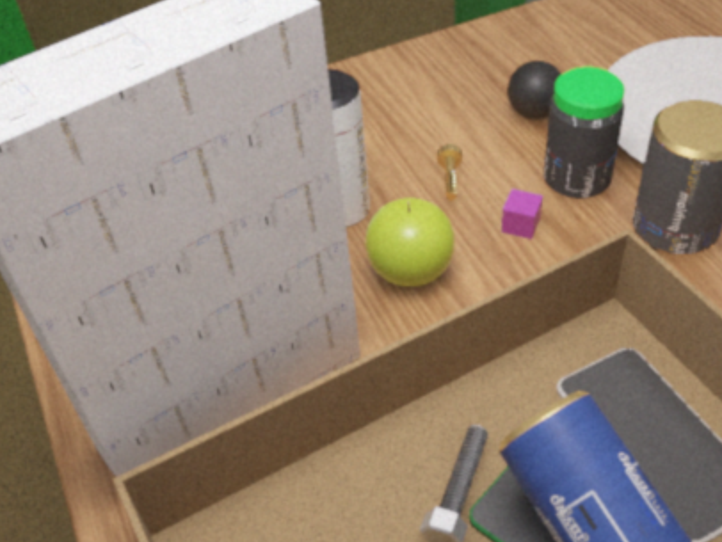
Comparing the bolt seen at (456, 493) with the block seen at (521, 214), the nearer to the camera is the bolt.
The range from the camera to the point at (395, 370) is 61.2 cm.
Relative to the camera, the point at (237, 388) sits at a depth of 61.2 cm.
